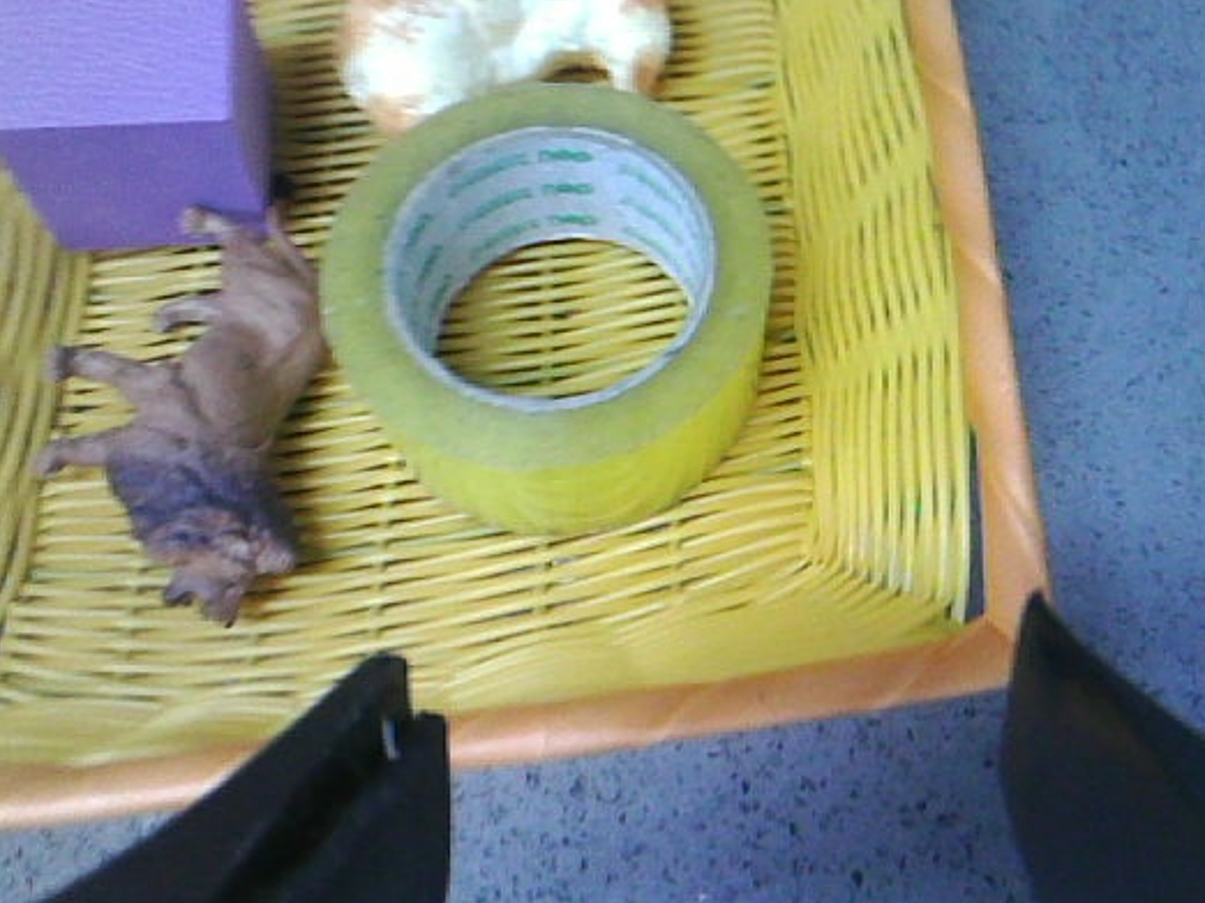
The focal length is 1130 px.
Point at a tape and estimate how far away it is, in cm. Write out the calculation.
Location: (504, 172)
Endpoints: (545, 86), (545, 532)
Apparent size = 532 - 86 = 446 px
Physical size ≈ 12.0 cm
Distance = focal length × physical size / apparent size = 1130 × 12.0 / 446 = 30.4 cm
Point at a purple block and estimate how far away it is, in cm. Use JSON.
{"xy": [125, 98], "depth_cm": 29.6}
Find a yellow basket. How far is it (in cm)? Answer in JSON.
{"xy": [802, 592], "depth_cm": 28.5}
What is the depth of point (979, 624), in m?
0.242
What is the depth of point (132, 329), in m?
0.339
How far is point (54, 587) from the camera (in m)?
0.297
